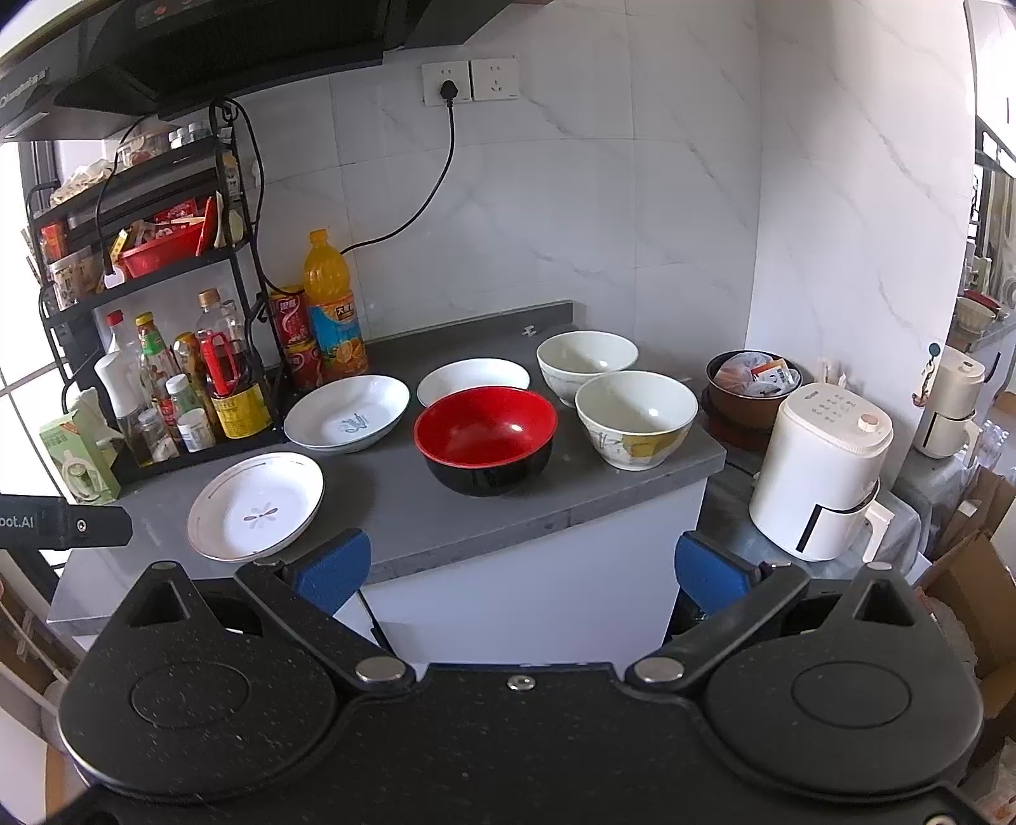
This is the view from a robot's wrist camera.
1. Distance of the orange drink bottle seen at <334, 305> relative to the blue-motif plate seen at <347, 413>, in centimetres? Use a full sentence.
The straight-line distance between the blue-motif plate seen at <347, 413> and the orange drink bottle seen at <334, 305> is 18.0 cm.
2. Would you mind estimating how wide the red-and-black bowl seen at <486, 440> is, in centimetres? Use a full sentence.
To fit around the red-and-black bowl seen at <486, 440>, the fingers should spread 16.5 cm.
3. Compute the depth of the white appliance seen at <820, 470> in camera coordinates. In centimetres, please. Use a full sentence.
The distance from the camera to the white appliance seen at <820, 470> is 61.0 cm.
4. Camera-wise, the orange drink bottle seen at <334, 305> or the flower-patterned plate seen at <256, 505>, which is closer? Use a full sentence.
Between the orange drink bottle seen at <334, 305> and the flower-patterned plate seen at <256, 505>, the lens is nearest to the flower-patterned plate.
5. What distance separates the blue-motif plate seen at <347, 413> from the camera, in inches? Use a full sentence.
Seen from the camera, the blue-motif plate seen at <347, 413> lies at a depth of 28.4 in.
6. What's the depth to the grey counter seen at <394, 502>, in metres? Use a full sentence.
The z-distance from the camera to the grey counter seen at <394, 502> is 0.548 m.
